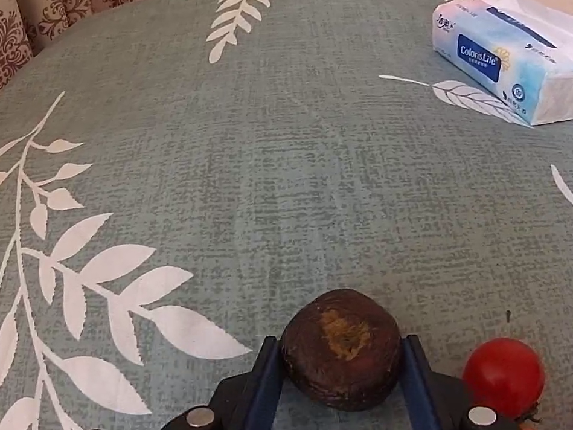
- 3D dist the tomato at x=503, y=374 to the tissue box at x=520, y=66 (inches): 7.8
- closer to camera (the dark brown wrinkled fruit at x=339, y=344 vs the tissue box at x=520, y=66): dark brown wrinkled fruit
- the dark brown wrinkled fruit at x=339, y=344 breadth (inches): 1.5
